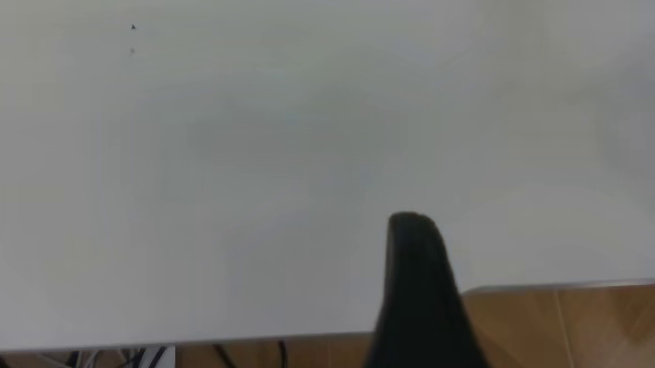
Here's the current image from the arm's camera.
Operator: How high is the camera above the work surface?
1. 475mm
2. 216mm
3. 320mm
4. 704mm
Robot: 1
